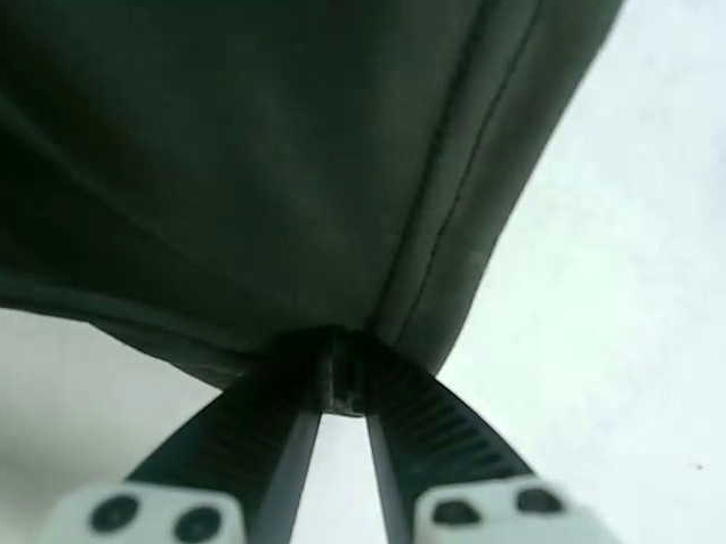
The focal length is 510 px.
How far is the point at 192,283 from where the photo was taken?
0.12m

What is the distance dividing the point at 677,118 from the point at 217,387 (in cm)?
11.9

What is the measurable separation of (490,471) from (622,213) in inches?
2.40

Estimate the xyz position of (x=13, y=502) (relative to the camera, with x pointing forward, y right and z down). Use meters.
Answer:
(0.158, -0.106, 0.070)

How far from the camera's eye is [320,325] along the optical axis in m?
0.12

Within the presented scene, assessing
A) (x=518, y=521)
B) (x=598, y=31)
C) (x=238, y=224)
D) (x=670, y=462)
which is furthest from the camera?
(x=670, y=462)

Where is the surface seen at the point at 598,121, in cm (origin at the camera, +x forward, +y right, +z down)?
(10.0, 4.6, -2.9)

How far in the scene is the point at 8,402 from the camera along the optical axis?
0.14 meters

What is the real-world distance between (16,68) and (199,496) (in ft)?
0.29

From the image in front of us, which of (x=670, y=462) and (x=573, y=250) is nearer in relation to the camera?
(x=573, y=250)

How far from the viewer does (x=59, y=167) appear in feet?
0.36

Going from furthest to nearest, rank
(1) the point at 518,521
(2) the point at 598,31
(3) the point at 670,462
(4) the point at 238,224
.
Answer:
(3) the point at 670,462
(4) the point at 238,224
(2) the point at 598,31
(1) the point at 518,521

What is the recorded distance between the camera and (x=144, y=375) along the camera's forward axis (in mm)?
134

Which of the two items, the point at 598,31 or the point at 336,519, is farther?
the point at 336,519

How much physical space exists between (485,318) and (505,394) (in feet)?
0.07

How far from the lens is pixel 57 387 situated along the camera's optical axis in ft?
0.45

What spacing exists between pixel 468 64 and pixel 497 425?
0.09m

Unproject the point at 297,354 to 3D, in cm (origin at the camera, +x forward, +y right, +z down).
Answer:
(11.9, -1.5, 1.9)

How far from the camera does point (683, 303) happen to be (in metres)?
0.12

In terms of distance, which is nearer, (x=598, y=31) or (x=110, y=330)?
(x=598, y=31)

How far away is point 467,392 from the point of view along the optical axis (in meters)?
0.13

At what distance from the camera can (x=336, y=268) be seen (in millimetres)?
117
